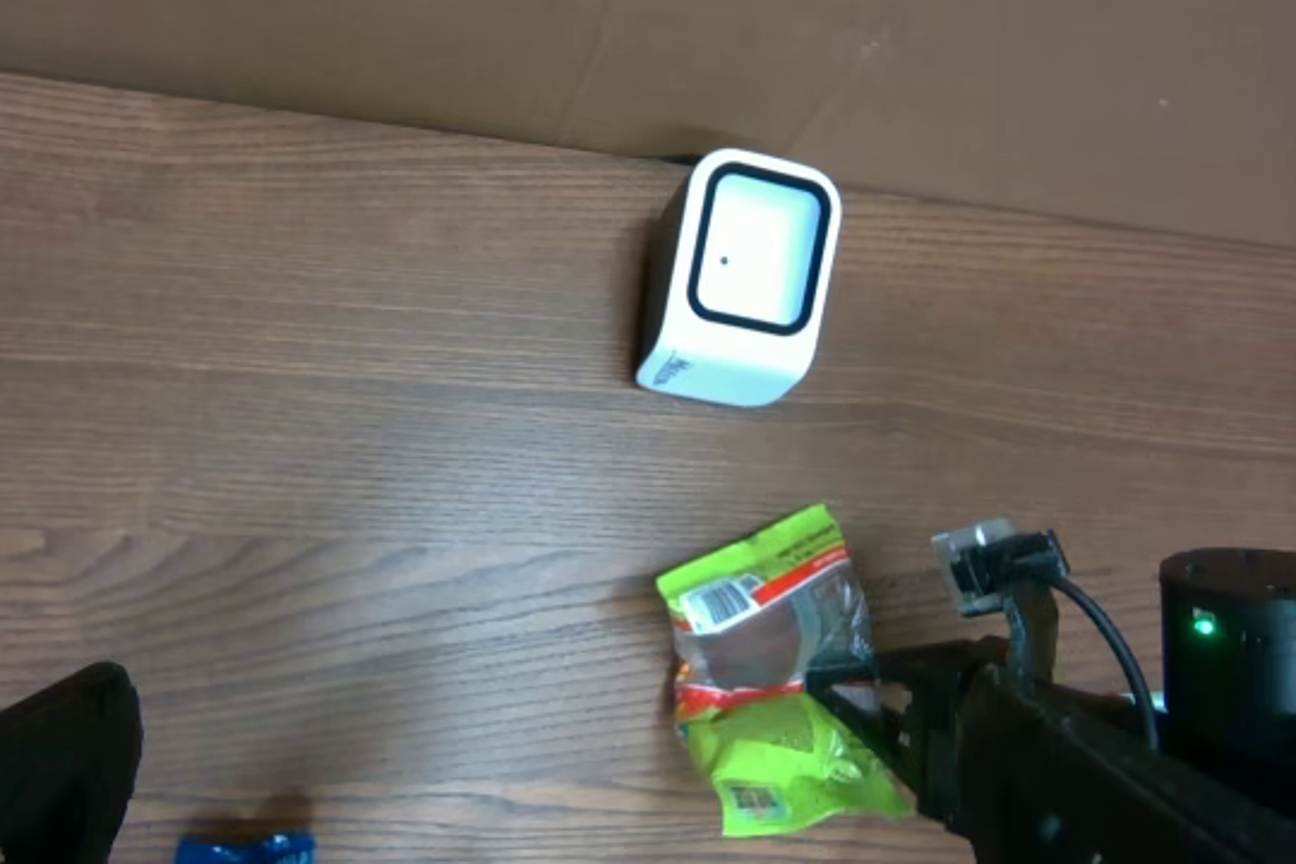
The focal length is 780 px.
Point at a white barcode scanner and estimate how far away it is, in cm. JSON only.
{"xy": [740, 267], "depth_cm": 41.7}
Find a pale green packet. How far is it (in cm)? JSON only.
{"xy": [766, 601], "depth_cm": 42.0}
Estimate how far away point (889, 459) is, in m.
0.49
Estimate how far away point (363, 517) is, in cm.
41.5
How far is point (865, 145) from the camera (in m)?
0.50
